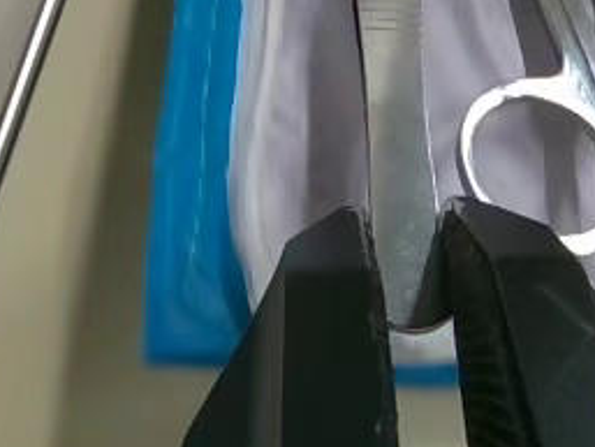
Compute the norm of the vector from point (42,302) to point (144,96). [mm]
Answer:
Around 35 millimetres
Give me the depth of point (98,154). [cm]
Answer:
Around 14.0 centimetres
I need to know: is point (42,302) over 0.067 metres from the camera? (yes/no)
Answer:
Yes
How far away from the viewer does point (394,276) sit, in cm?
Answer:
Around 10.4 centimetres
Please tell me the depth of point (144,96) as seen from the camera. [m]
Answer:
Around 0.142 metres
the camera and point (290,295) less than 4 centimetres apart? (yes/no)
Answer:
No
